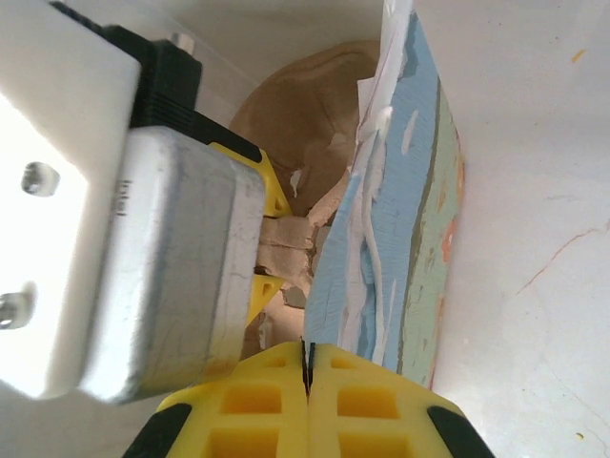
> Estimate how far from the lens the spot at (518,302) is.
approximately 29.6 centimeters
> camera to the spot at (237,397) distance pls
approximately 7.0 centimeters
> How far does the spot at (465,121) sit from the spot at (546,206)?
approximately 9.7 centimeters
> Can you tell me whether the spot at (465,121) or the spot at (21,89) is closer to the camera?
the spot at (21,89)
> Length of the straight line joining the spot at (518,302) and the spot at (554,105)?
approximately 16.2 centimeters
